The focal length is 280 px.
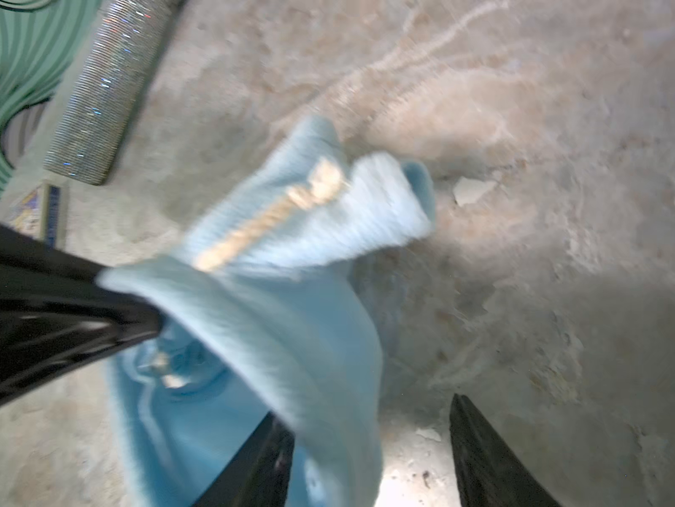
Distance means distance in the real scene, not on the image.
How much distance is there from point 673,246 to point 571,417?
0.248ft

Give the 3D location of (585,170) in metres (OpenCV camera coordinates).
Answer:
(0.114, -0.036, 0.117)

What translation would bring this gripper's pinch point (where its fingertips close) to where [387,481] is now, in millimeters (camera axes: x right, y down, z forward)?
(13, 50, 38)

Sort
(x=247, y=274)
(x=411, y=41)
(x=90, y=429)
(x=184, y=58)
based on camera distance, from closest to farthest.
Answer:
(x=247, y=274)
(x=411, y=41)
(x=90, y=429)
(x=184, y=58)

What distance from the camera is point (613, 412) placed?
0.097 meters

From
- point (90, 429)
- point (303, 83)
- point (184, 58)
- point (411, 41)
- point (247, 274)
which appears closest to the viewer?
point (247, 274)

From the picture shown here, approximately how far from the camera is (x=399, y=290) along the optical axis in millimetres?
147

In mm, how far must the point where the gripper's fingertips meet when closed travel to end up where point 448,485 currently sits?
64

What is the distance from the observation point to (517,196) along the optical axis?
0.422 feet

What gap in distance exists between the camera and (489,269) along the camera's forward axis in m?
0.128

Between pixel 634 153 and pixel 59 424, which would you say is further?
pixel 59 424

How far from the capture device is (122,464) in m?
0.218

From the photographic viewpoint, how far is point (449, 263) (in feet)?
0.453

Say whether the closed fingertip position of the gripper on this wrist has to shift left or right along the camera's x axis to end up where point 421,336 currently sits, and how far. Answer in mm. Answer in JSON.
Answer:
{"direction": "right", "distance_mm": 32}

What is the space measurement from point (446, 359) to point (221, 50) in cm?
30.7

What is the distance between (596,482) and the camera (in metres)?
0.096

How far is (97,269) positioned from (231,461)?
8.3 cm

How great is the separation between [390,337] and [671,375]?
0.110 meters

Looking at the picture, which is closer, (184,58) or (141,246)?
(141,246)

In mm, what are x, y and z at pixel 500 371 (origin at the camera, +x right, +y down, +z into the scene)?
(72, 49, 118)

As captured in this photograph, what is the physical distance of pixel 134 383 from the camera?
0.126 meters

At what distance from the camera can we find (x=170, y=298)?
9.1 cm

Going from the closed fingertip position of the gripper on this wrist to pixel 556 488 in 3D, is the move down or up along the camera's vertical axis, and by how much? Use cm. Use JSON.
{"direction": "down", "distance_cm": 3.6}

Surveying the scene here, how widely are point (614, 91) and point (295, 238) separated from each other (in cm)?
15.9

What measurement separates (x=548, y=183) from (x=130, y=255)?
0.311 meters

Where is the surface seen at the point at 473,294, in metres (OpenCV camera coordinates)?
(0.066, 0.018, 0.130)

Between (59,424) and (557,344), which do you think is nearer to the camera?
(557,344)
